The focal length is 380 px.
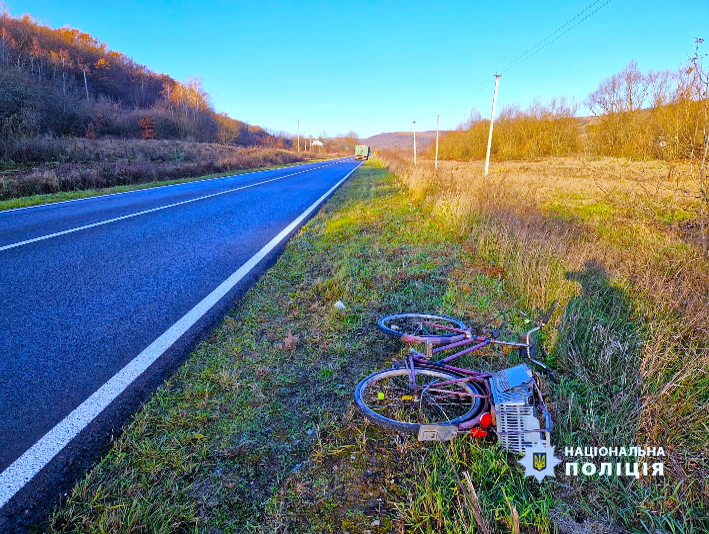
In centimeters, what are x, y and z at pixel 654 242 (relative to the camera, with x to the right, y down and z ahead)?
(553, -46, 709)

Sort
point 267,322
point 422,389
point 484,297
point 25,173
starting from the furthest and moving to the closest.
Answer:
point 25,173 → point 484,297 → point 267,322 → point 422,389

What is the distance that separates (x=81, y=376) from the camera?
276cm

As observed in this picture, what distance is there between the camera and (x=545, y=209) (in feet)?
38.2

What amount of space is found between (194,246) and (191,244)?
0.19m

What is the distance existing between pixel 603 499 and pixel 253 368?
229cm

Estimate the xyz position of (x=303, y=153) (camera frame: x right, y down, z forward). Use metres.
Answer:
(-10.11, -22.63, 76.31)

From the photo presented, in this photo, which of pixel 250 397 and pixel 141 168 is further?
pixel 141 168

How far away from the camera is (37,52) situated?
49.8 metres

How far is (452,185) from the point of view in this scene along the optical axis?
1216cm

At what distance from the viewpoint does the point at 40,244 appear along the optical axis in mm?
6047

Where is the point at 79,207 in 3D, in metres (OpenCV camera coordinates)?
(-7.18, -1.56, 10.05)

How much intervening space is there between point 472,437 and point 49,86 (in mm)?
49711

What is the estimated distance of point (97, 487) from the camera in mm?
1883

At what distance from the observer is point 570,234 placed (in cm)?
773

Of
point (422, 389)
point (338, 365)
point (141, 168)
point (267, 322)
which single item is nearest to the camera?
point (422, 389)

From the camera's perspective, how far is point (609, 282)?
4570mm

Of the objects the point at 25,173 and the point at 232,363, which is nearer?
the point at 232,363

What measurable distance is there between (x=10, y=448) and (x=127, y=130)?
170 feet

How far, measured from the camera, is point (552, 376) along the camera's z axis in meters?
2.45

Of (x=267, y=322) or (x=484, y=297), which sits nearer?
(x=267, y=322)

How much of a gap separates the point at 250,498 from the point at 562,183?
73.6 ft

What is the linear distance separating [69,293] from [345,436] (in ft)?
12.0
